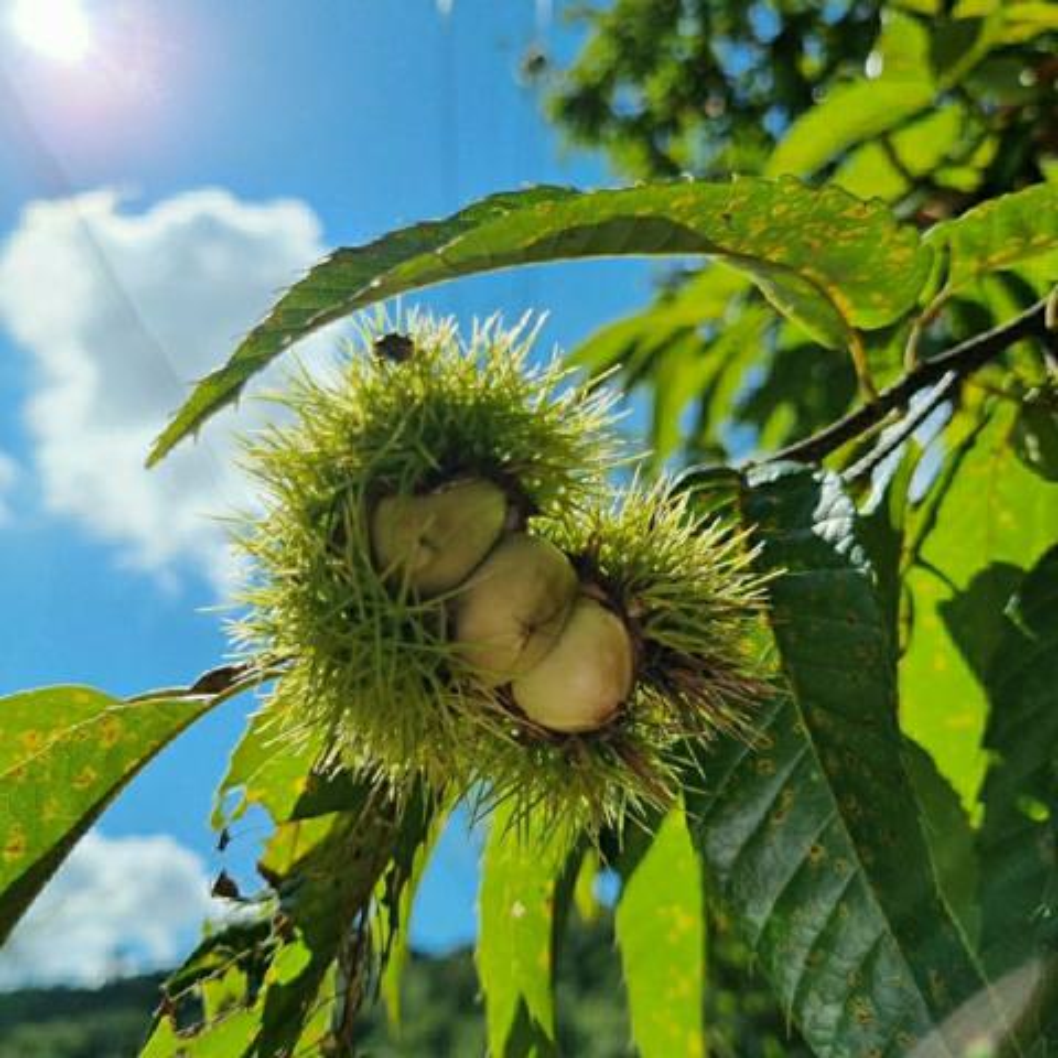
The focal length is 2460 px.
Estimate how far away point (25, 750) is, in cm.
42.9
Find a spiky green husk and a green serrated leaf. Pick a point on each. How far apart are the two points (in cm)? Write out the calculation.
Spiky green husk: at (329, 549), depth ≈ 38.2 cm
Green serrated leaf: at (547, 225), depth ≈ 36.1 cm
Offset in the image plane ≈ 5.8 cm
Depth offset = 38.2 − 36.1 = 2.1 cm
Total distance = √(offset in the image plane² + depth offset²) = √(5.8² + 2.1²) = 6.2 cm
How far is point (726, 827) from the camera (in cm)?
38.9
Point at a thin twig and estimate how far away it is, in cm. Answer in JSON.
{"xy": [918, 382], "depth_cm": 46.2}
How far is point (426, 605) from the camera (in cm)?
37.1
